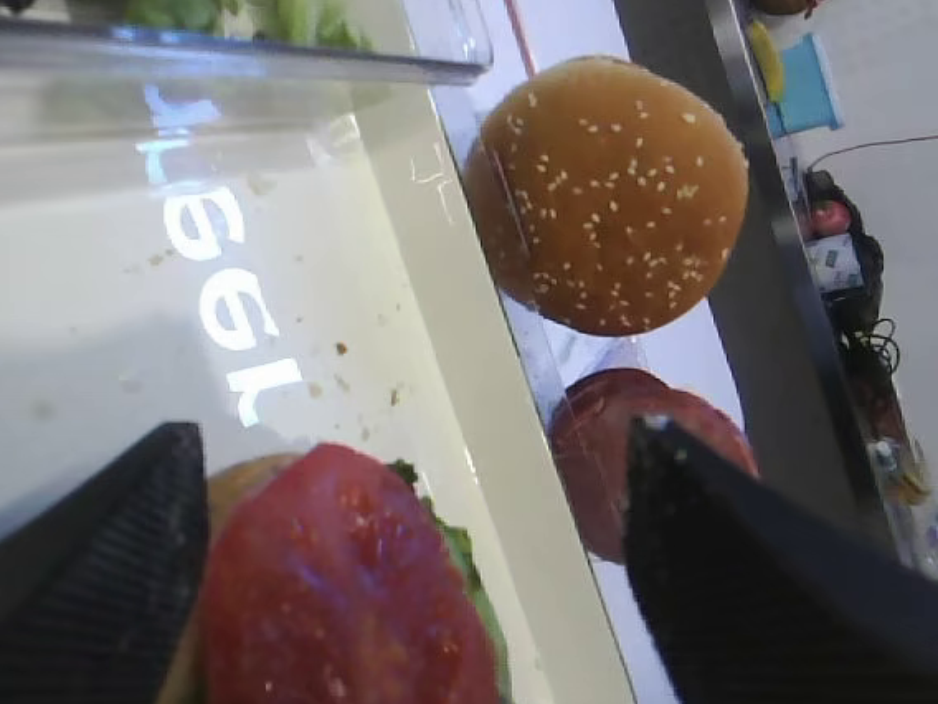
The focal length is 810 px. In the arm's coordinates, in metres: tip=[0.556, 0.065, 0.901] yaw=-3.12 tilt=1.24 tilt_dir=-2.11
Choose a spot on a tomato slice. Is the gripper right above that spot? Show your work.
Tomato slice: pixel (341, 620)
Where the gripper would land: (251, 511)
Offset right in the image ≈ 0.020 m
Offset up in the image ≈ -0.015 m
Image right, in the arm's axes = (cos(yaw), sin(yaw)) = (cos(-3.12), sin(-3.12)) = (-1.000, -0.022)
Image up, in the arm's axes = (-sin(yaw), cos(yaw)) = (0.022, -1.000)
Move = offset right · image right + offset up · image up = 0.020 · (-1.000, -0.022) + (-0.015) · (0.022, -1.000) = (-0.020, 0.015) m
Target = tip + move = (0.556, 0.065) + (-0.020, 0.015) = (0.536, 0.080) m
Distance to move = √((-0.020)² + 0.015²) = 0.025 m
Lined up (within 0.02 m)? 0.025 ≥ 0.02, so no
